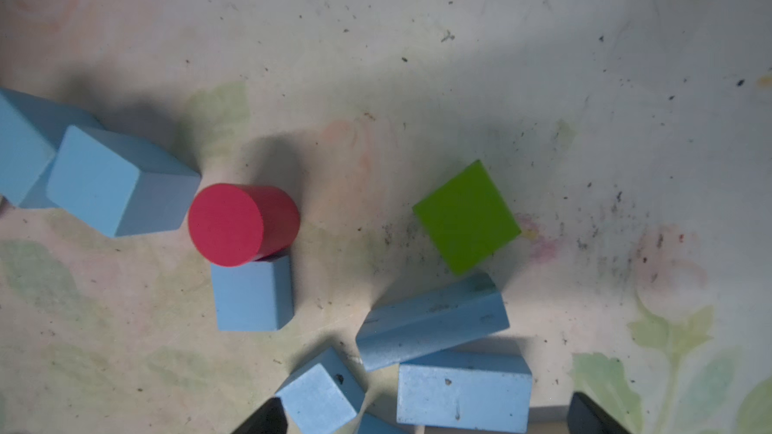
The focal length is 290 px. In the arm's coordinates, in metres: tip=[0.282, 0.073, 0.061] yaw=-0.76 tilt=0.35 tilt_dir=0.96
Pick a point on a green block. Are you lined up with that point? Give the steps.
Green block: at (466, 216)
Spot straight below the gripper: (425, 365)
Offset right in the image ~ 0.015 m
Offset up in the image ~ 0.057 m
Image right, in the arm's axes = (cos(yaw), sin(yaw)) = (cos(-0.76), sin(-0.76)) = (0.725, -0.689)
Image up, in the arm's axes = (-sin(yaw), cos(yaw)) = (0.689, 0.725)
Move = offset right * image right + offset up * image up = 0.015 * (0.725, -0.689) + 0.057 * (0.689, 0.725) = (0.050, 0.031) m
Goal = tip + move = (0.282, 0.073) + (0.050, 0.031) = (0.332, 0.104) m
Length of the move = sqrt(0.050**2 + 0.031**2) = 0.059 m
Lined up (within 0.02 m)? 0.059 >= 0.02, so no
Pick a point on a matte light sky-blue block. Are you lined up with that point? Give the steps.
Matte light sky-blue block: at (457, 390)
Spot straight below the gripper: (425, 365)
Offset right in the image ~ 0.014 m
Offset up in the image ~ -0.017 m
Image right, in the arm's axes = (cos(yaw), sin(yaw)) = (cos(-0.76), sin(-0.76)) = (0.725, -0.689)
Image up, in the arm's axes = (-sin(yaw), cos(yaw)) = (0.689, 0.725)
Move = offset right * image right + offset up * image up = 0.014 * (0.725, -0.689) + (-0.017) * (0.689, 0.725) = (-0.002, -0.022) m
Goal = tip + move = (0.282, 0.073) + (-0.002, -0.022) = (0.280, 0.051) m
Length of the move = sqrt((-0.002)**2 + (-0.022)**2) = 0.022 m
Lined up (within 0.02 m)? 0.022 >= 0.02, so no
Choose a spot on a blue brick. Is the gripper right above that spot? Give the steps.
Blue brick: at (321, 394)
Spot straight below the gripper: (425, 365)
Offset right in the image ~ -0.049 m
Offset up in the image ~ -0.020 m
Image right, in the arm's axes = (cos(yaw), sin(yaw)) = (cos(-0.76), sin(-0.76)) = (0.725, -0.689)
Image up, in the arm's axes = (-sin(yaw), cos(yaw)) = (0.689, 0.725)
Move = offset right * image right + offset up * image up = -0.049 * (0.725, -0.689) + (-0.020) * (0.689, 0.725) = (-0.049, 0.019) m
Goal = tip + move = (0.282, 0.073) + (-0.049, 0.019) = (0.233, 0.092) m
Length of the move = sqrt((-0.049)**2 + 0.019**2) = 0.053 m
Lined up (within 0.02 m)? 0.053 >= 0.02, so no
